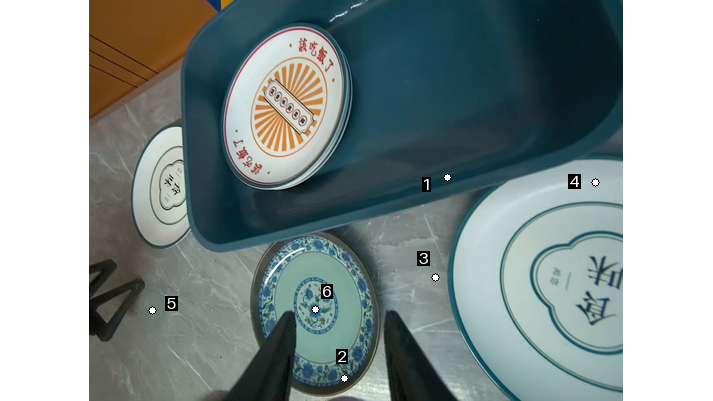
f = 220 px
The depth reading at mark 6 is 0.245 meters.
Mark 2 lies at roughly 0.219 meters from the camera.
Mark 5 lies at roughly 0.334 meters from the camera.
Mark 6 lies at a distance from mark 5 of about 0.294 meters.
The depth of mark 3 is 0.215 meters.
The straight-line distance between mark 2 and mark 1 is 0.203 meters.
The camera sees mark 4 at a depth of 0.177 meters.
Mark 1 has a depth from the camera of 0.212 meters.
